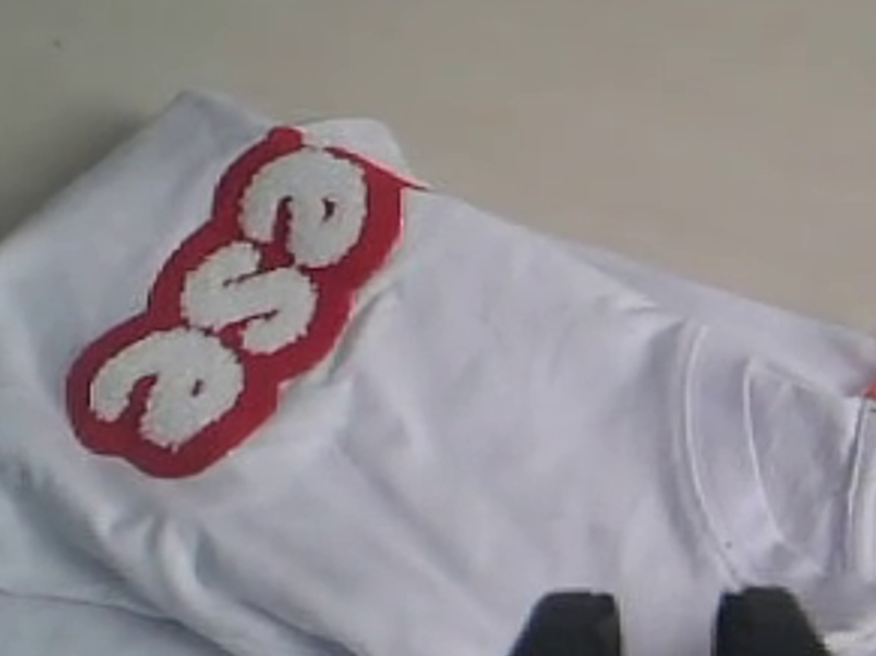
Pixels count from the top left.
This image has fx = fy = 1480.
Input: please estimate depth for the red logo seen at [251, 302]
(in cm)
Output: Maybe 47.4 centimetres.
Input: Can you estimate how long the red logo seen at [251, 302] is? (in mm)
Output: That's around 122 millimetres.
